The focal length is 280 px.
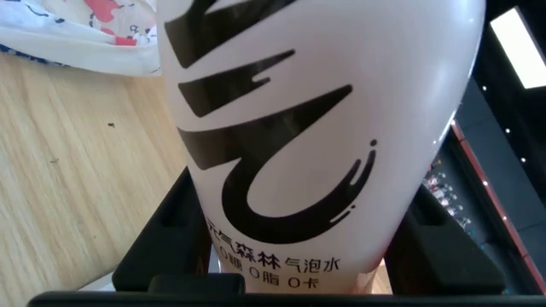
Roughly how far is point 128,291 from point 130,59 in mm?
211

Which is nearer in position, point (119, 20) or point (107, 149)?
point (107, 149)

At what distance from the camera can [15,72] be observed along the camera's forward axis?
0.618 feet

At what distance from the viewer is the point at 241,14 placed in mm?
48

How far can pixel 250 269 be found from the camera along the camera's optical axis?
80 millimetres

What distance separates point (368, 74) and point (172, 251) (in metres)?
0.062

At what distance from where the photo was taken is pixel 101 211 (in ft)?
0.637

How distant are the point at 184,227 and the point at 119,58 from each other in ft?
0.633

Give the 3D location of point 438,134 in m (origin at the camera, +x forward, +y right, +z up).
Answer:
(0.061, 0.037, 0.004)

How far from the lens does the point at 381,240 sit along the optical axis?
0.253ft

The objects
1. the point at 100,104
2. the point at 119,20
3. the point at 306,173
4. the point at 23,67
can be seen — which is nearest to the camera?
the point at 306,173

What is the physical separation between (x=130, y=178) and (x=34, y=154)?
6.7 cm

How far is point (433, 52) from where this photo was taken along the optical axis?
0.050m

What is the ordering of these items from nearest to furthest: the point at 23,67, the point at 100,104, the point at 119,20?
1. the point at 23,67
2. the point at 100,104
3. the point at 119,20

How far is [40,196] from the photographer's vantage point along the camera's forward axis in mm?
165

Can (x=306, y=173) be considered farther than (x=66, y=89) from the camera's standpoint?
No

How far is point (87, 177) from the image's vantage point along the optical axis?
0.197m

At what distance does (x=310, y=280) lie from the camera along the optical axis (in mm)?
79

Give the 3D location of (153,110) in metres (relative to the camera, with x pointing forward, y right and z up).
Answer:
(0.304, -0.129, 0.048)

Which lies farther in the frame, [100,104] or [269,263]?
[100,104]

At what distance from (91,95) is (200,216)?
214 mm

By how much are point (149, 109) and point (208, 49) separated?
0.275 meters

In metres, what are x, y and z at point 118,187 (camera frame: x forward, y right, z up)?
(0.216, -0.118, -0.026)
